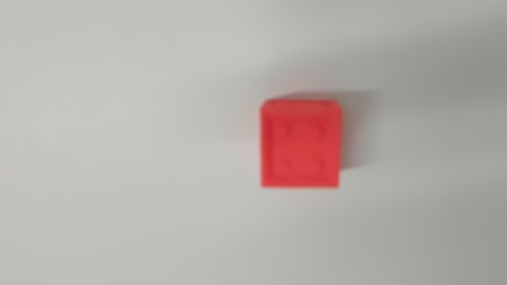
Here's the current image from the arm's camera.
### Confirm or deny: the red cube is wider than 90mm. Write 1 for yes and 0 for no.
0

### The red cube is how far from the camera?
Its depth is about 354mm.

